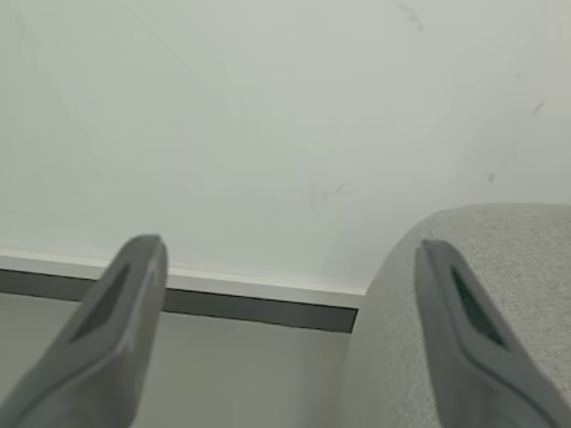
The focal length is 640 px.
I need to know: is the spot at pixel (274, 40) nearer the camera than the spot at pixel (480, 321) is?
Answer:
no
How much further away from here is the spot at pixel (20, 341) than the spot at pixel (426, 427)? Measure in cm. Number only.
Answer:
44.0
Quick sanity check: the spot at pixel (183, 283) more than 40 centimetres out from the camera?
Answer:
yes
